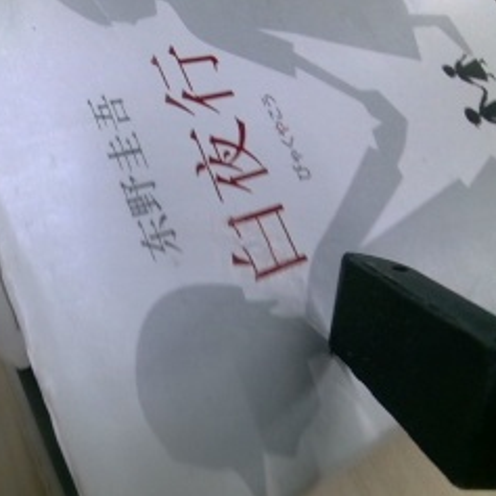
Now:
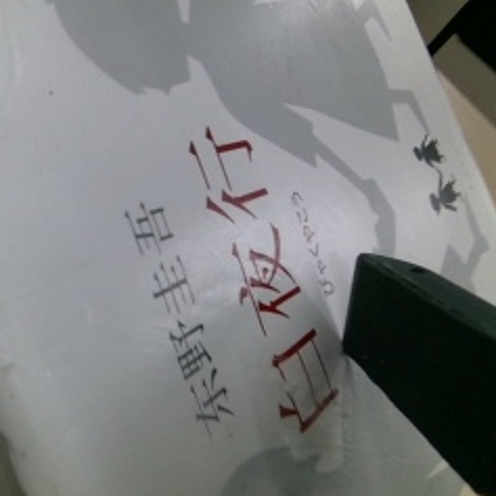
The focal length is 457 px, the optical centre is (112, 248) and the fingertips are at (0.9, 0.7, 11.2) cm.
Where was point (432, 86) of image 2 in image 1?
[482, 12]
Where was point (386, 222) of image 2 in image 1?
[390, 128]
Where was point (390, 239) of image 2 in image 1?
[396, 143]
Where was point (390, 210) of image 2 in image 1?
[399, 118]
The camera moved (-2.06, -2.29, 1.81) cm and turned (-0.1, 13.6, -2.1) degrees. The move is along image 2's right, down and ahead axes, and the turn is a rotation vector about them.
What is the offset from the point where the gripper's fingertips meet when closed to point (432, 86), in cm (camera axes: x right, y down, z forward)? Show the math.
Match in image 1: (482, 12)
Lens distortion: small
Without the rotation = (482, 12) rotated by (0.1, -13.6, 2.1) degrees = (336, 54)
Shift in x = 336 − 432 = -96 px
Pixels from centre = 336 − 112 = 224 px
Depth = (focal length × move right − pixels from centre × move ahead) / shift = (457 × (-2.06) − 224 × 1.81) / (-96) = (-941.42 − 405.44) / (-96) = -1346.86 / (-96) = 14.0 cm
Right of the camera ≈ 9.9 cm
Down from the camera ≈ -5.1 cm
From the fingertips = (right, down, depth) − fingertips = (9.9, -5.1, 14.0) − (0.9, 0.7, 11.2) = (9.0, -5.8, 2.8) cm
Between the fingers? no
